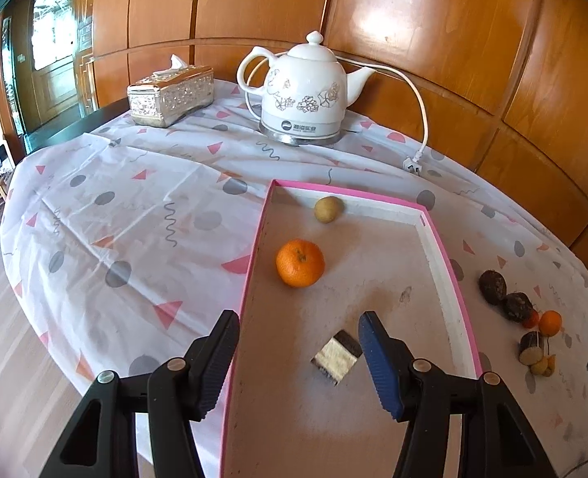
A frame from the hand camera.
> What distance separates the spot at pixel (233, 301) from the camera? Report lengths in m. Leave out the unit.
0.199
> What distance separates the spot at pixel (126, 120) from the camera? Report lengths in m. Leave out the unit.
0.450
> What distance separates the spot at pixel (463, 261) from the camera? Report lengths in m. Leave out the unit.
0.273
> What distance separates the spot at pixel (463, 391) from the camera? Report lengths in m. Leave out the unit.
0.058
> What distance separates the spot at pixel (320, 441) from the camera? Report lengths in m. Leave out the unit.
0.129
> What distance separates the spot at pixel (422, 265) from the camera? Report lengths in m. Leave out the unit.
0.250
